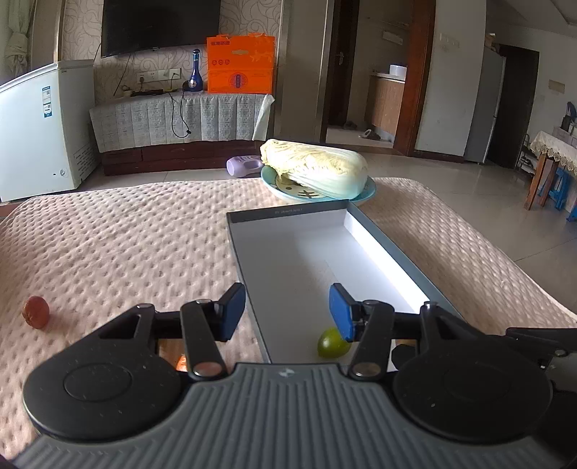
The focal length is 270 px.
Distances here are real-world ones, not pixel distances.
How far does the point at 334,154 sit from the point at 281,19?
5.884 feet

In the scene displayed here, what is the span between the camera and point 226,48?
1.279 m

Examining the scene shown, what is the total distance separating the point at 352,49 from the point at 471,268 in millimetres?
3358

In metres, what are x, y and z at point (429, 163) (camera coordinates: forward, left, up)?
(2.416, -1.432, 0.637)

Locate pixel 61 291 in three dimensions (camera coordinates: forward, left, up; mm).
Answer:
(226, 265, -77)

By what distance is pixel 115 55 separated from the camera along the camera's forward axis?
1356 millimetres

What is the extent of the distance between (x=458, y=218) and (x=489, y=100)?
3.039m

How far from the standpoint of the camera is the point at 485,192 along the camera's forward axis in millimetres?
2026

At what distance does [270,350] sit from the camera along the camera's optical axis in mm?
211

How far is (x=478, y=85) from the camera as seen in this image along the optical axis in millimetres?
2071

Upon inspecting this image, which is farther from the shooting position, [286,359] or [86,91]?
[86,91]

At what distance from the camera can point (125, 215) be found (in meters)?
0.369

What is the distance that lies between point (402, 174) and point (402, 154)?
594 mm

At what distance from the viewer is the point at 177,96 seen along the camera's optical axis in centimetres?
139.1

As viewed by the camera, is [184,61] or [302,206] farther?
[184,61]

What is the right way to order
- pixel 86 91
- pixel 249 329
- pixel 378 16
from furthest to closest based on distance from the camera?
pixel 378 16, pixel 86 91, pixel 249 329

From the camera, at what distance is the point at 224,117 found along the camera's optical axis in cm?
151.6

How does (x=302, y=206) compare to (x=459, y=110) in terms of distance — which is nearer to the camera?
(x=302, y=206)

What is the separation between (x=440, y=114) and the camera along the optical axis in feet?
7.288

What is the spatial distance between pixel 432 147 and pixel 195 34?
2417mm

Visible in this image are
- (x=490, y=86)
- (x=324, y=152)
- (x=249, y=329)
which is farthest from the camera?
(x=490, y=86)

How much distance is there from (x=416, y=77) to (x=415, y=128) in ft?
1.674

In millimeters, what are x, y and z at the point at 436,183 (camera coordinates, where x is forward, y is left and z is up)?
(1983, -1234, 352)
